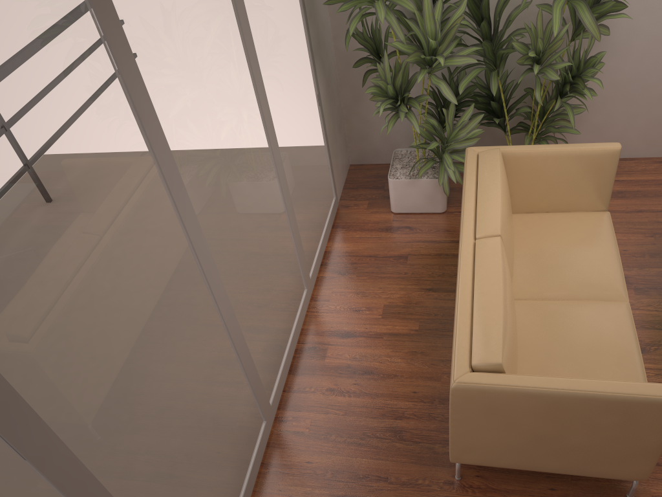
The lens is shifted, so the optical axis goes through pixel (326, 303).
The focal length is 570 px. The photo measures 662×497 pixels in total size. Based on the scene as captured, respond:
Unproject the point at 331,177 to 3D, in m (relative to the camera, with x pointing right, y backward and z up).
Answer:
(0.04, -4.34, 0.96)

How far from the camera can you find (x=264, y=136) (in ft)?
9.67

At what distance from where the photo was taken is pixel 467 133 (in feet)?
12.4

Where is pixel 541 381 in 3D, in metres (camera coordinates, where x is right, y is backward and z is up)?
(0.84, -2.23, -0.30)

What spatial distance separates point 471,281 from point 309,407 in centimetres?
121

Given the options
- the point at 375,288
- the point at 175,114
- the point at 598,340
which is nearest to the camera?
the point at 175,114

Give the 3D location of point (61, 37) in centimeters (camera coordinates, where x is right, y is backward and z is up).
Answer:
(-70, -149, 70)

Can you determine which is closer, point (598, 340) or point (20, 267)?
point (20, 267)

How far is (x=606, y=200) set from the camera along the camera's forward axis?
3423 mm

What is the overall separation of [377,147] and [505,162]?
1622 mm

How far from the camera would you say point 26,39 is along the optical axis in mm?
1382

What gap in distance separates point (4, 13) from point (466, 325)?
1.94 m

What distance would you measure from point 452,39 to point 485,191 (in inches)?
37.5

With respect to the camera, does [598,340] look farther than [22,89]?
Yes

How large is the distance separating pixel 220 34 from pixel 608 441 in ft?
7.66

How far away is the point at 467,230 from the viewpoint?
2917mm

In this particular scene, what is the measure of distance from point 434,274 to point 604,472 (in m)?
1.73

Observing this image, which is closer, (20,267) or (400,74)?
(20,267)

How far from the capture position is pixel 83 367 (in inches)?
64.1

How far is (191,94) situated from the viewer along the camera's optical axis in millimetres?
2183

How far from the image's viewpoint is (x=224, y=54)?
2450 millimetres

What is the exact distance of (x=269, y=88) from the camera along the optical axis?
2.99 metres

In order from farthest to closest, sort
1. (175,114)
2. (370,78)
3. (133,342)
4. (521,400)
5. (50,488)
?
(370,78)
(521,400)
(175,114)
(133,342)
(50,488)
